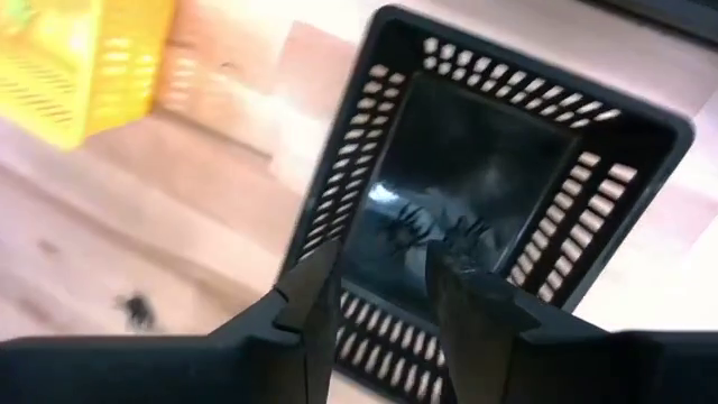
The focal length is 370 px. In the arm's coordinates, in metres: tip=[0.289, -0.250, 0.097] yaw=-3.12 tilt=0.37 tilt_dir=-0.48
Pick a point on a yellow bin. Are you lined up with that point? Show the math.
Yellow bin: at (65, 107)
Where the gripper would land: (432, 205)
Error right in the picture ≈ -0.190 m
Error up in the picture ≈ 0.051 m
Picture right, in the arm's axes = (cos(yaw), sin(yaw)) = (cos(-3.12), sin(-3.12)) = (-1.000, -0.022)
Picture up, in the arm's axes = (-sin(yaw), cos(yaw)) = (0.022, -1.000)
Move = error right · picture right + error up · picture up = -0.190 · (-1.000, -0.022) + 0.051 · (0.022, -1.000) = (0.191, -0.047) m
New position = tip + move = (0.289, -0.250) + (0.191, -0.047) = (0.480, -0.297) m
Length of the move = √(0.191² + (-0.047)²) = 0.197 m
Lined up (within 0.02 m)? 0.197 ≥ 0.02, so no
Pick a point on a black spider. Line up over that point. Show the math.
Black spider: at (136, 306)
Where the gripper would land: (432, 205)
Error right in the picture ≈ -0.213 m
Error up in the picture ≈ -0.090 m
Picture right, in the arm's axes = (cos(yaw), sin(yaw)) = (cos(-3.12), sin(-3.12)) = (-1.000, -0.022)
Picture up, in the arm's axes = (-sin(yaw), cos(yaw)) = (0.022, -1.000)
Move = error right · picture right + error up · picture up = -0.213 · (-1.000, -0.022) + (-0.090) · (0.022, -1.000) = (0.211, 0.095) m
New position = tip + move = (0.289, -0.250) + (0.211, 0.095) = (0.500, -0.155) m
Length of the move = √(0.211² + 0.095²) = 0.231 m
Lined up already (within 0.02 m)? 0.231 ≥ 0.02, so no
